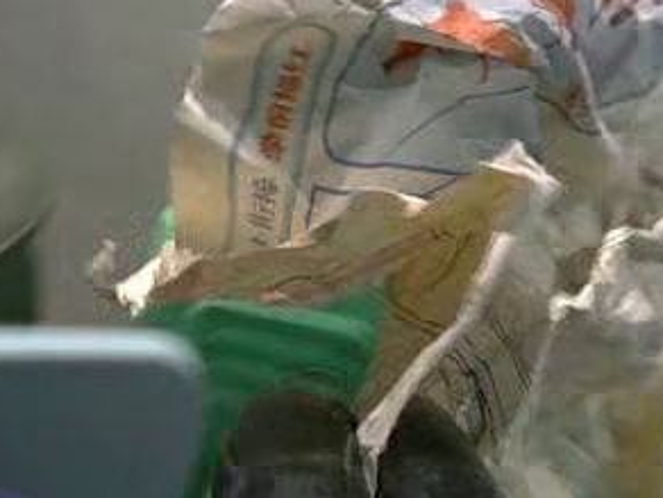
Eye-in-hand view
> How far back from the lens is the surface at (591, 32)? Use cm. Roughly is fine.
13 centimeters
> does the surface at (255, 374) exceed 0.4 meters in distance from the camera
yes
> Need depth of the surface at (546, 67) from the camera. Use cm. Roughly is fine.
12 centimeters
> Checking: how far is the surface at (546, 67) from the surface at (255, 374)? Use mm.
776 millimeters
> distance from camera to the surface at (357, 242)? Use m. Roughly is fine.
0.11 meters
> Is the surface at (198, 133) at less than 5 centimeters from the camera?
no
